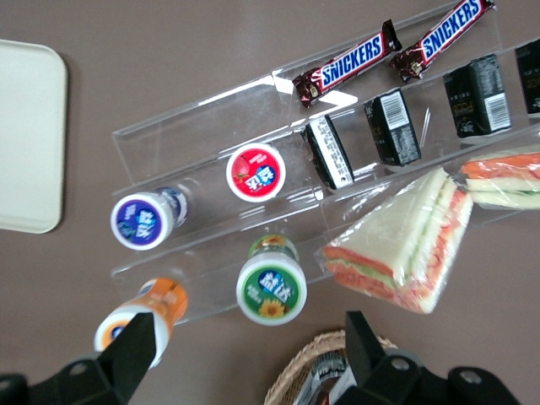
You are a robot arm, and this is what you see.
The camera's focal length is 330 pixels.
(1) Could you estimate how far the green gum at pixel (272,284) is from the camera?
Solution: 24.9 centimeters
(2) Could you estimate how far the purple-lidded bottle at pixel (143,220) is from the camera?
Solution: 30.8 centimeters
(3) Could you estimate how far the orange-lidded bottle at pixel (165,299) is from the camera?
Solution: 30.3 centimeters
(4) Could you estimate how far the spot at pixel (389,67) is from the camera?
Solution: 43.9 centimeters
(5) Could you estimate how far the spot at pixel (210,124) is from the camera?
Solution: 46.1 centimeters
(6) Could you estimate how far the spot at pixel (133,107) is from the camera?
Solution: 46.1 centimeters
